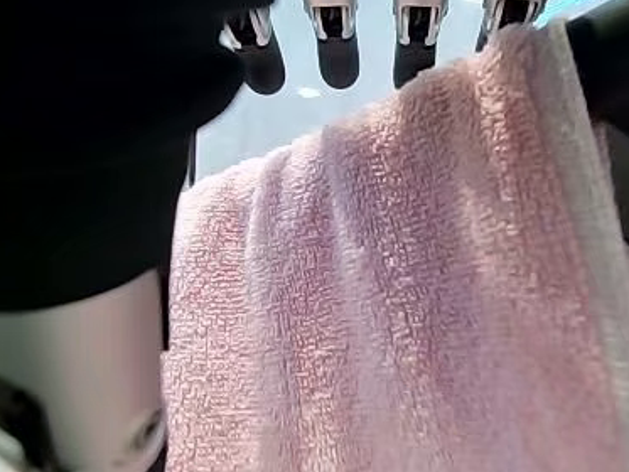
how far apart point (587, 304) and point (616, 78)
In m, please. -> I'd say 0.042 m.
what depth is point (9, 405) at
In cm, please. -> Around 6.9 cm.
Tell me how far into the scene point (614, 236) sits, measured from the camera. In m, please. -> 0.093 m, roughly.
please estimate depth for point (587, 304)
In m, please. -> About 0.095 m from the camera.
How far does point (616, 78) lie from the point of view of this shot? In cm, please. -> Looks like 8.9 cm.
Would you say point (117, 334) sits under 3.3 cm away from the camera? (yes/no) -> No
